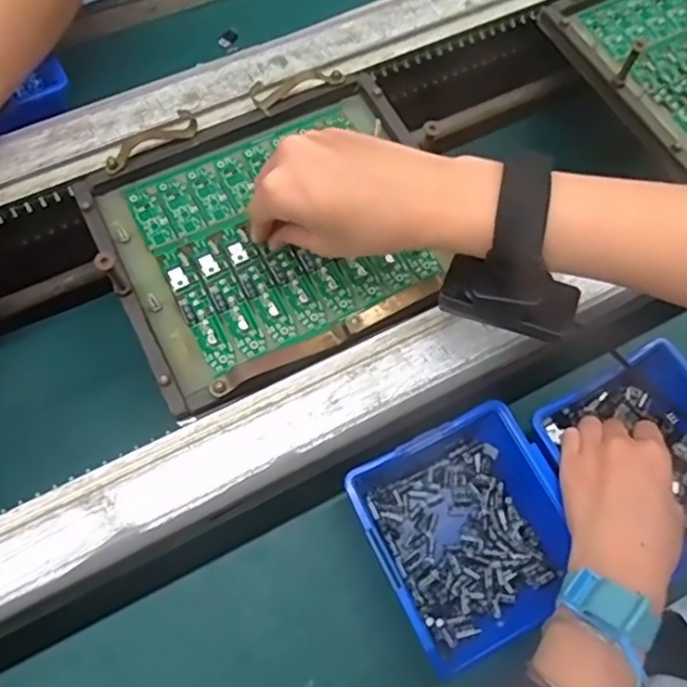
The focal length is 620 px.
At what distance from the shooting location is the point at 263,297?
1.279 ft

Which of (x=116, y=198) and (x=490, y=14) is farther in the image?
(x=490, y=14)

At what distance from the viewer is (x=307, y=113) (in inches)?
17.55

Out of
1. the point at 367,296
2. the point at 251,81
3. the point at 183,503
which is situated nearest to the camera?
the point at 183,503

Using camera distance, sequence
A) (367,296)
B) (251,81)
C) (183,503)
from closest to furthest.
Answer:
(183,503) → (367,296) → (251,81)

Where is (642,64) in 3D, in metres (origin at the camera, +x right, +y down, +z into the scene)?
(0.226, -0.210, 0.470)

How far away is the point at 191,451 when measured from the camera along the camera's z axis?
34.3 cm

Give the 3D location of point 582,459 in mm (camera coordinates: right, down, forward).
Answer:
(148, 72, 387)

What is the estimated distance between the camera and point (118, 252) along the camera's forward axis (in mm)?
397

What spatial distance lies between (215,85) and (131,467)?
26.5cm

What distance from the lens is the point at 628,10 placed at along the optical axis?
19.30 inches

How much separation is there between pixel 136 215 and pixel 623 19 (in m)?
0.40

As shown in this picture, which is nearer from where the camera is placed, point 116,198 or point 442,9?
point 116,198

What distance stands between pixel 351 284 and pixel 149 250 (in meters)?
0.13

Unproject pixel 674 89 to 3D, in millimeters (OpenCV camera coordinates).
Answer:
(245, -188, 462)

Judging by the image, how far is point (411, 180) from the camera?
0.988 feet

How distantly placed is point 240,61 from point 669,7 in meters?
0.34

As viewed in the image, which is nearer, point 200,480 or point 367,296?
point 200,480

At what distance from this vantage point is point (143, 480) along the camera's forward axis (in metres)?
0.34

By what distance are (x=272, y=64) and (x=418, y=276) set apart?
0.618 feet

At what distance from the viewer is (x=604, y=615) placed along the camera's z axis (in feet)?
0.98

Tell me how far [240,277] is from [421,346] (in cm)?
12.2

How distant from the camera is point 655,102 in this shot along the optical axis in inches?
18.02
